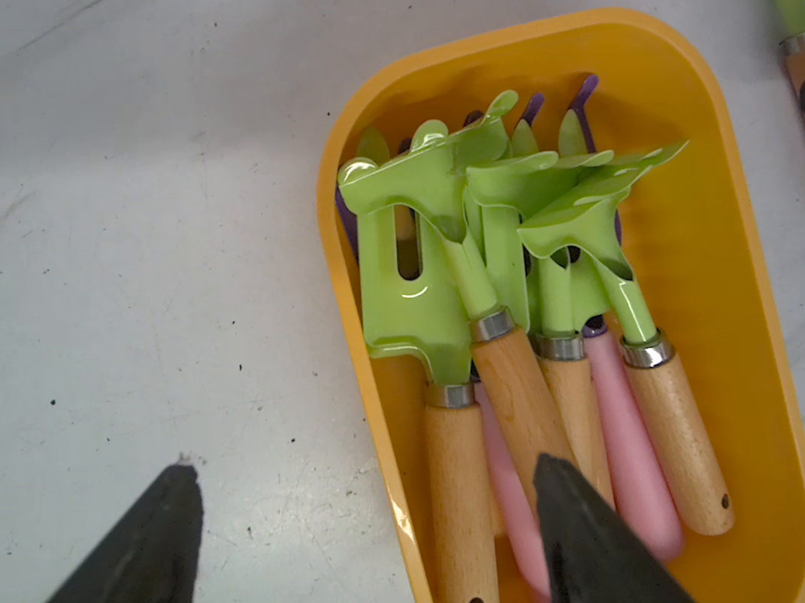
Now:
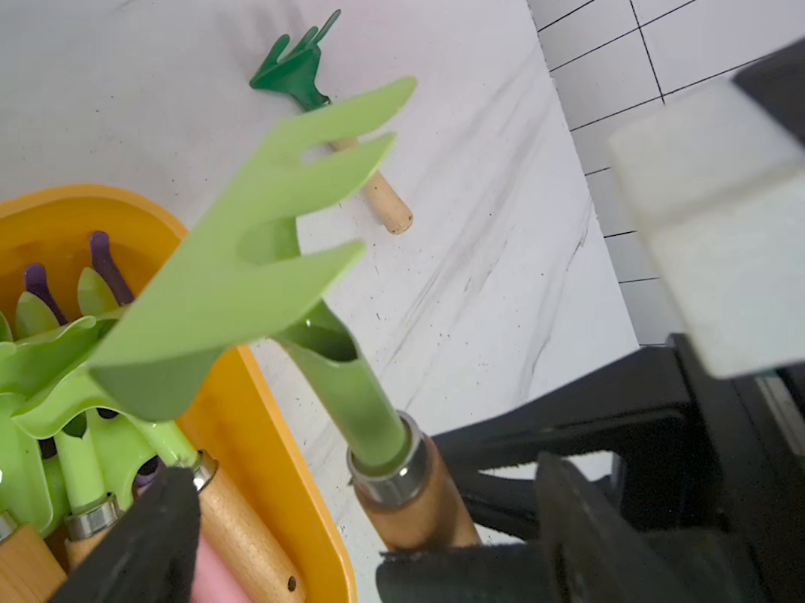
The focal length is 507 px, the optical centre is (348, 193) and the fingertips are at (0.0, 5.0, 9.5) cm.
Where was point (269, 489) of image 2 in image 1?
[715, 397]
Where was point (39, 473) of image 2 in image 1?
[522, 287]
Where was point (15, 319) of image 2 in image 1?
[513, 143]
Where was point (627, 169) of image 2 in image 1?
out of view
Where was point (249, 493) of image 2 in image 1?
[695, 393]
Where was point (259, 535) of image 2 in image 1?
[702, 437]
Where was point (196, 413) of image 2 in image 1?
[640, 289]
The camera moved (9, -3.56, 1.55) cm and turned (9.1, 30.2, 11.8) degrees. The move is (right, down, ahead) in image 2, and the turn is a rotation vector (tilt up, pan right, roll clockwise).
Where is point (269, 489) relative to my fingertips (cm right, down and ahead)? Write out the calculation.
Same point in image 1: (715, 397)
Lens distortion: small
Corrected for the turn = (715, 397) rotated by (-9.1, -30.2, -11.8) degrees = (444, 399)
Disparity in x = 444 − 269 = 175 px
Pixels from centre = 444 − 348 = 96 px
Depth = (focal length × move right − pixels from centre × move ahead) / disparity = (507 × 9 − 96 × 1.55) / 175 = (4563 − 148.8) / 175 = 4414.2 / 175 = 25.2 cm
Right of the camera ≈ -4.0 cm
Down from the camera ≈ 13.8 cm
Offset = (right, down, depth) − fingertips = (-4.0, 13.8, 25.2) − (0.0, 5.0, 9.5) = (-4.0, 8.8, 15.7) cm
Between the fingers? no
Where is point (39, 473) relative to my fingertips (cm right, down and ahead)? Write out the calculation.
Same point in image 1: (522, 287)
Lens distortion: small
Corrected for the turn = (522, 287) rotated by (-9.1, -30.2, -11.8) degrees = (274, 358)
Disparity in x = 274 − 39 = 235 px
Pixels from centre = 274 − 348 = -74 px
Depth = (focal length × move right − pixels from centre × move ahead) / disparity = (507 × 9 − (-74) × 1.55) / 235 = (4563 − (-114.7)) / 235 = 4677.7 / 235 = 19.9 cm
Right of the camera ≈ -12.2 cm
Down from the camera ≈ 10.3 cm
Offset = (right, down, depth) − fingertips = (-12.2, 10.3, 19.9) − (0.0, 5.0, 9.5) = (-12.2, 5.3, 10.4) cm
Between the fingers? no
